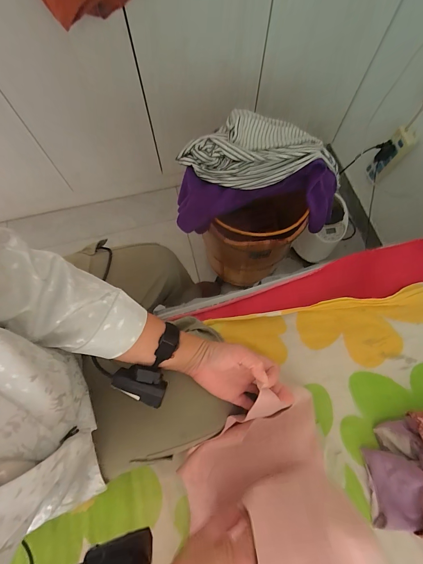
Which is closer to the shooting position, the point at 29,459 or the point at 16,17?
the point at 29,459

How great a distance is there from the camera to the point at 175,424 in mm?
402

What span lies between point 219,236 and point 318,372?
41.7 cm

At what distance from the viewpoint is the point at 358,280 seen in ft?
1.964

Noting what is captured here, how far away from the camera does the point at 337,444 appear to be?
1.637 ft

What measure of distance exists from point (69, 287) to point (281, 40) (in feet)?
3.129

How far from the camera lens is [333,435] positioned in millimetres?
505

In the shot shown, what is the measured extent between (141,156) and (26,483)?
112.4cm

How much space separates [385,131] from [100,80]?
85.2cm

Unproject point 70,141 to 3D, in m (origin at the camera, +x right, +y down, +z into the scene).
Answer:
(-0.530, -0.529, 1.041)

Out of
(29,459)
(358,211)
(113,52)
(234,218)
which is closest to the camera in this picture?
(29,459)

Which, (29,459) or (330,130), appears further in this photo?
(330,130)

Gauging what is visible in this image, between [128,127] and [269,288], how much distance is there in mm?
794

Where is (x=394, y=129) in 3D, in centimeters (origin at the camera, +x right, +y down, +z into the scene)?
(54.9, -45.6, 82.9)

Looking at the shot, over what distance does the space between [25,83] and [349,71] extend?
3.419 feet

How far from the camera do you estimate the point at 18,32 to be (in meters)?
0.702

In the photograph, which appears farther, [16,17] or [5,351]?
[16,17]

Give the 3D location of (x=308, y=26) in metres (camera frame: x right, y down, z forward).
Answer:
(0.283, -0.743, 0.805)

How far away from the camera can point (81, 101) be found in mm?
889

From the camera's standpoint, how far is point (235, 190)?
70.1 cm

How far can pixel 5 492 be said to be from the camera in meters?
0.197

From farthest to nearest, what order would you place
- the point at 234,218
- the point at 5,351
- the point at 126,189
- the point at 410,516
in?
the point at 126,189 → the point at 234,218 → the point at 410,516 → the point at 5,351

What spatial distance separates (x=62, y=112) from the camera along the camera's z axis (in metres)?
0.935
